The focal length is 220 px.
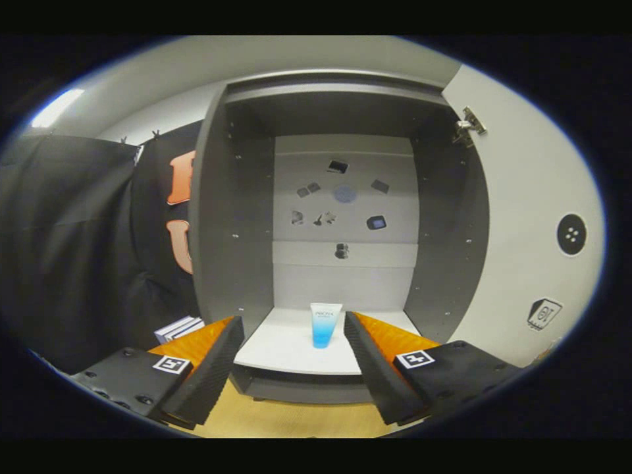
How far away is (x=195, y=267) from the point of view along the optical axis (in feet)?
0.854

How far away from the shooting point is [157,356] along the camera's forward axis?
0.207 ft

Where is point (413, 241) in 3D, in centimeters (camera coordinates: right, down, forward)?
(25.2, 1.2, 51.6)

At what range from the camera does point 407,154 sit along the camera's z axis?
49.3 centimetres

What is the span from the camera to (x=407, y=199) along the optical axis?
0.507 meters

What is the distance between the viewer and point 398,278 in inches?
20.91

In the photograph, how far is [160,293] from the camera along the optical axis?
83.7 cm

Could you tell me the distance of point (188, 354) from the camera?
3.09 inches

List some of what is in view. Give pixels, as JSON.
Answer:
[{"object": "hinge", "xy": [469, 126]}, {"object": "white stack like books", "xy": [180, 327]}, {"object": "small tube", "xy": [325, 324]}, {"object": "grey cabinet", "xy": [234, 217]}, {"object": "round black knob", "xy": [571, 234]}]

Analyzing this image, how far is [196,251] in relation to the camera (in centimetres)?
26.0

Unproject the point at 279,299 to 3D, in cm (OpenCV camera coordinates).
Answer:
(-9.8, 19.9, 56.6)
